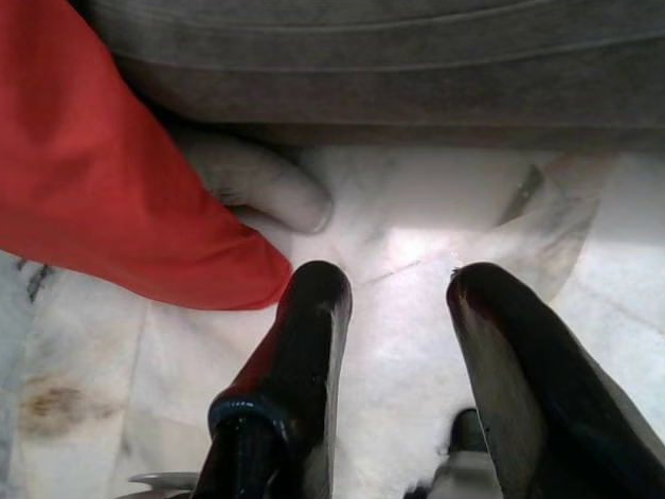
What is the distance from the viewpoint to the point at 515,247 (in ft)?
1.985

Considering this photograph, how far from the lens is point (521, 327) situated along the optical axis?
0.072 m

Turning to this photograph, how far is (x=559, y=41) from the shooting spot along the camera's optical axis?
0.897ft

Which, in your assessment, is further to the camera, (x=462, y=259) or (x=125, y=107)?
(x=462, y=259)

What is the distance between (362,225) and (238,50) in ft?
1.273

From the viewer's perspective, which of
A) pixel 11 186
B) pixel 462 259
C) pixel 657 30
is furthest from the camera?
pixel 462 259

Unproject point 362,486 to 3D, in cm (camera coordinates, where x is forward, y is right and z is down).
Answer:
(62.1, 4.4, 34.4)

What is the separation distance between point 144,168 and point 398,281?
0.400m

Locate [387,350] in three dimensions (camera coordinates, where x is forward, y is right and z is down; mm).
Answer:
(632, 80, 149)

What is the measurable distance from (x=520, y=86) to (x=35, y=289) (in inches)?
36.64

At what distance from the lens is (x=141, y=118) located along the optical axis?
14.23 inches

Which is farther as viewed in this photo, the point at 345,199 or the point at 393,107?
the point at 345,199

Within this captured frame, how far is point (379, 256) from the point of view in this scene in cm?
65.7

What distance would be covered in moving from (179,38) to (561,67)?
0.278 m

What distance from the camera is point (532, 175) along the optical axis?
61.0cm

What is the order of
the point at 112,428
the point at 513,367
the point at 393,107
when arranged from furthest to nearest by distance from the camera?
the point at 112,428 > the point at 393,107 > the point at 513,367

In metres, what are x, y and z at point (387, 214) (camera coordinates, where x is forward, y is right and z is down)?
(0.665, 0.084, -0.054)

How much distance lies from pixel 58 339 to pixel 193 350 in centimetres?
30.9

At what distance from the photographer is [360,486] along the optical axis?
0.621 m

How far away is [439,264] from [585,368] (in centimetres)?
57.9

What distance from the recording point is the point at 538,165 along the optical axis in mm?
610

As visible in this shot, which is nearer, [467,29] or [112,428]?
[467,29]

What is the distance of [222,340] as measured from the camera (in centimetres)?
70.7
